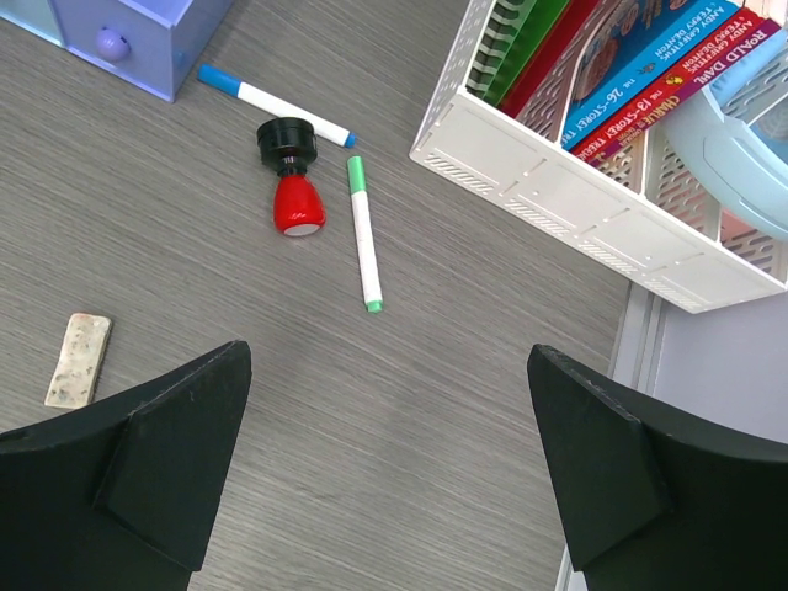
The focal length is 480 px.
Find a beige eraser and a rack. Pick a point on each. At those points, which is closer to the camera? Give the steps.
Beige eraser: at (86, 337), depth ≈ 27.7 cm
Rack: at (638, 214), depth ≈ 37.3 cm
Compare the depths: 27.7 < 37.3
Closer: beige eraser
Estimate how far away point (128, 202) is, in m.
0.315
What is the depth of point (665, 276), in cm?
43.2
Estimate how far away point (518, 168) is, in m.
0.370
